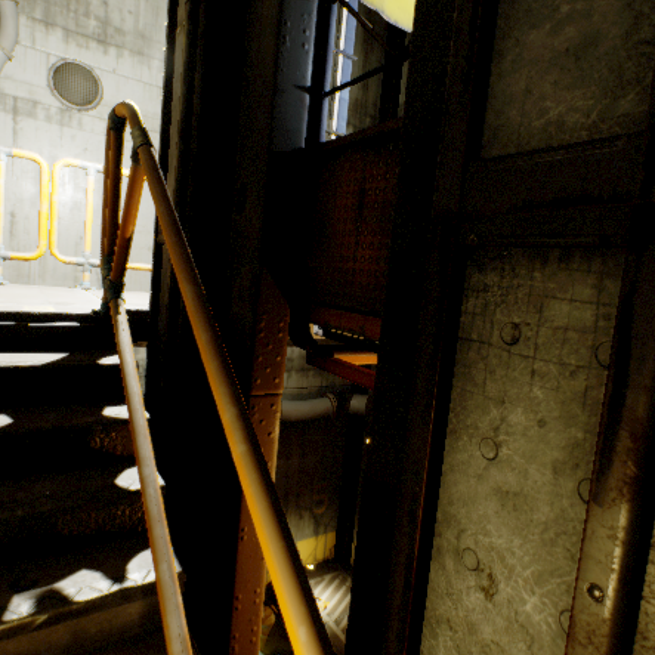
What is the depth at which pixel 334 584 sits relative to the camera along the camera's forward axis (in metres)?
11.9

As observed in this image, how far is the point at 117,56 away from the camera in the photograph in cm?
860

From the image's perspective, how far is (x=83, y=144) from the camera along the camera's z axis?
28.0 ft

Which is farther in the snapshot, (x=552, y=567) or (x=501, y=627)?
(x=501, y=627)

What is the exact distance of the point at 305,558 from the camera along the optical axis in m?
12.5

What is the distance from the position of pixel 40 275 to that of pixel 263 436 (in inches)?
281

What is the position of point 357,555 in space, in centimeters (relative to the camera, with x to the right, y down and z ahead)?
(14, 100, 209)

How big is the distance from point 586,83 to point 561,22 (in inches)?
6.6

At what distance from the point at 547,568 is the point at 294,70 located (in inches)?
116

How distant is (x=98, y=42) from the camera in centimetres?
841

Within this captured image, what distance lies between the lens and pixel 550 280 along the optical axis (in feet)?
3.32

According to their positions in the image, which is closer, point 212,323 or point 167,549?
point 212,323

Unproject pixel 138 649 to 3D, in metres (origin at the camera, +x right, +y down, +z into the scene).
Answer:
(-0.78, 1.34, 2.03)

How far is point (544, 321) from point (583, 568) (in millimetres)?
495

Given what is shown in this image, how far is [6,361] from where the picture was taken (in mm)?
2757

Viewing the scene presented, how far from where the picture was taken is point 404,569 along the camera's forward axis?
1.30m

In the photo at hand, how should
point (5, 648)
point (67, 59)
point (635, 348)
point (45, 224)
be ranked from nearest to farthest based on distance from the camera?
point (635, 348)
point (5, 648)
point (45, 224)
point (67, 59)

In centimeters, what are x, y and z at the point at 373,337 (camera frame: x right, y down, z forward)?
(28, 6, 276)

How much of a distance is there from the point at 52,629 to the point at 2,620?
0.59 feet

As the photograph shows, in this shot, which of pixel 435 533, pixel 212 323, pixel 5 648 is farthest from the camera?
pixel 5 648

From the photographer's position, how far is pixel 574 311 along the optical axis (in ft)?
3.17

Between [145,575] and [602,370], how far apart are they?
6.76 ft

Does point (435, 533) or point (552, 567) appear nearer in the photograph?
point (552, 567)
